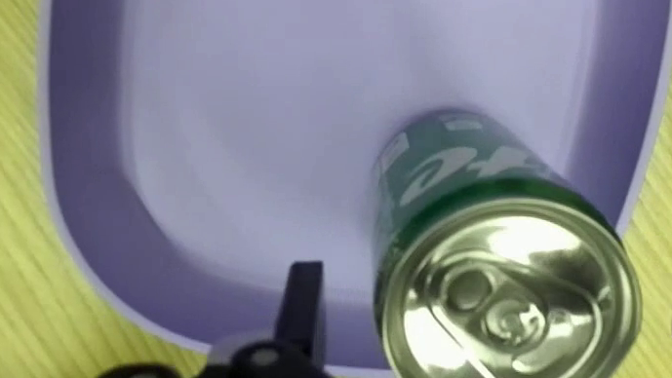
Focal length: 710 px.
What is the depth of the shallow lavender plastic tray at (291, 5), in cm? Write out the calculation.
True size ≈ 18.5 cm
Edge pixels: (41, 121), (657, 121)
Size in the image = 657 - 41 = 616 px
Depth = focal length * true size / size in the image = 710 * 18.5 / 616 = 21.3 cm
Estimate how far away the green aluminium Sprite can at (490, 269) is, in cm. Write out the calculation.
True size ≈ 5.4 cm
Edge pixels: (397, 375), (565, 186)
Size in the image = sqrt((565 - 397)^2 + (375 - 186)^2) = 253 px
Depth = focal length * true size / size in the image = 710 * 5.4 / 253 = 15.2 cm
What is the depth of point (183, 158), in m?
0.244
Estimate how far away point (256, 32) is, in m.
0.233
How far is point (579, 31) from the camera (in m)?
0.236
